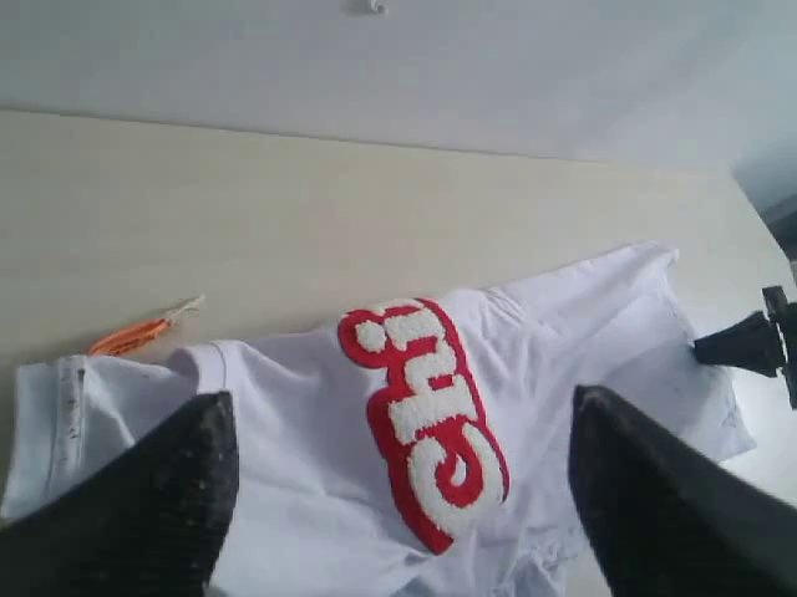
Q1. I need the distance between the fingertips and the red logo @ x=427, y=419. In inches, please.
A1. 11.3 inches

